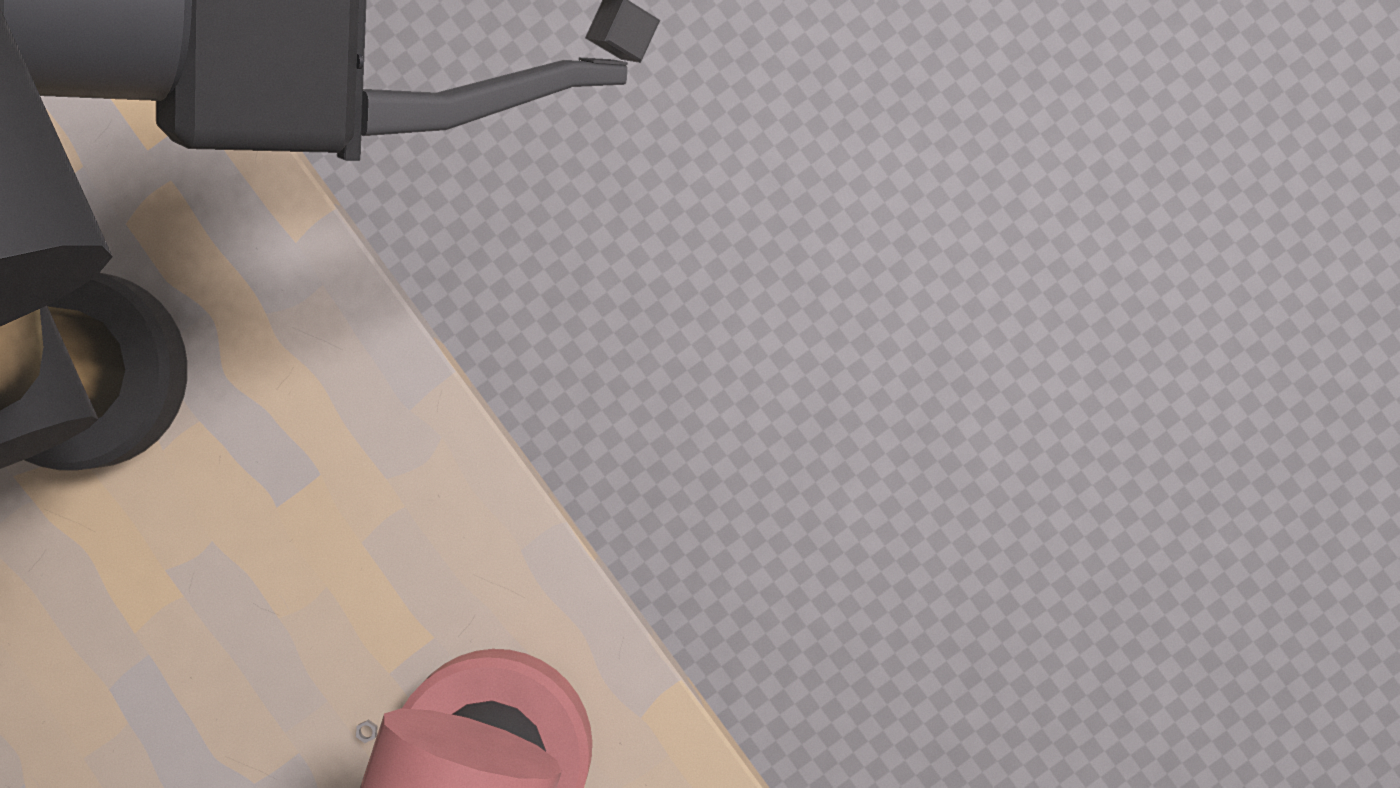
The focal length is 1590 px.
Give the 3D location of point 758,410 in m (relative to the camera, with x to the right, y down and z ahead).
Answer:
(0.060, 0.017, 1.629)

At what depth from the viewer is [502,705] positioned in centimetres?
76.6

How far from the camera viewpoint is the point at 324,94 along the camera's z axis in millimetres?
529

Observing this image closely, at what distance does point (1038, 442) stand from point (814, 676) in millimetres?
333

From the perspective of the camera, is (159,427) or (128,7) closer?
(128,7)

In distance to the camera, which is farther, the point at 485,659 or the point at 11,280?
the point at 485,659

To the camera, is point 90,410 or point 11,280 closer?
point 11,280

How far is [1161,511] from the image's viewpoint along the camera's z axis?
1.629 m

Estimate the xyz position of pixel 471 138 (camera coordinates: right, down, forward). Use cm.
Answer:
(-23.5, -26.2, 162.9)

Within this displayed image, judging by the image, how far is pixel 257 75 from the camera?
1.692 feet

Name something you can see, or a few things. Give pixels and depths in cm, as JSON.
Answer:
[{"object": "nut", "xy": [362, 736], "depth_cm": 80.3}]

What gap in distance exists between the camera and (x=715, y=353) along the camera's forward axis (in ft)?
5.345

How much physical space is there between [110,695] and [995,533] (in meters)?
1.021

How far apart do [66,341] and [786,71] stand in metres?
1.042

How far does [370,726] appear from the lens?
80.0 cm

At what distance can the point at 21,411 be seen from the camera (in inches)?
25.21

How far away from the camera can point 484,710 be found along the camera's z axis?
0.746 meters

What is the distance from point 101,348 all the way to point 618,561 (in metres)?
0.926
